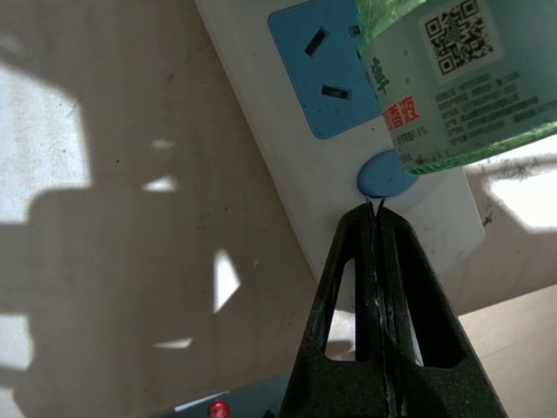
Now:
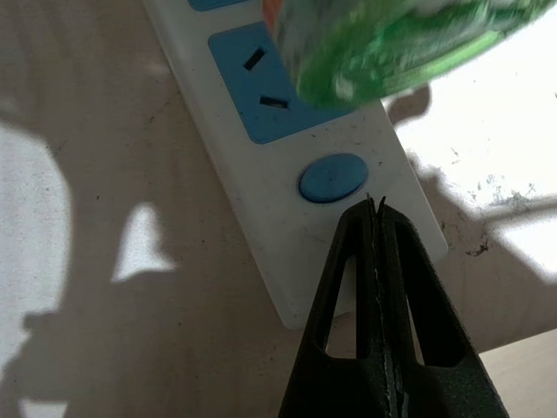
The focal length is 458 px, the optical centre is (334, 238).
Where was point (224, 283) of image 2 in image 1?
[247, 251]
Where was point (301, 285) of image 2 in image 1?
[323, 254]
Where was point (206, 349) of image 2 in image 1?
[230, 315]
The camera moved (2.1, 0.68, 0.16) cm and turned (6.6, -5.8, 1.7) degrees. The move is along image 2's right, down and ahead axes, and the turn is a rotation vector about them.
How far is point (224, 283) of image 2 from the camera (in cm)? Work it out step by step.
Same point in image 1: (247, 251)
Lens distortion: small
Corrected for the turn = (247, 251) rotated by (-6.6, 5.8, -1.7) degrees = (295, 306)
Disparity in x = 295 - 224 = 71 px
Pixels from centre = 295 - 334 = -39 px
Depth = (focal length * move right - pixels from centre * move ahead) / disparity = (458 * 2.1 - (-39) * 0.16) / 71 = (961.8 - (-6.24)) / 71 = 968.04 / 71 = 13.6 cm
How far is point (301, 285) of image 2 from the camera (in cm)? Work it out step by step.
Same point in image 1: (323, 254)
Lens distortion: small
Corrected for the turn = (323, 254) rotated by (-6.6, 5.8, -1.7) degrees = (371, 307)
Disparity in x = 371 - 301 = 70 px
Pixels from centre = 371 - 334 = 37 px
Depth = (focal length * move right - pixels from centre * move ahead) / disparity = (458 * 2.1 - 37 * 0.16) / 70 = (961.8 - 5.92) / 70 = 955.88 / 70 = 13.7 cm
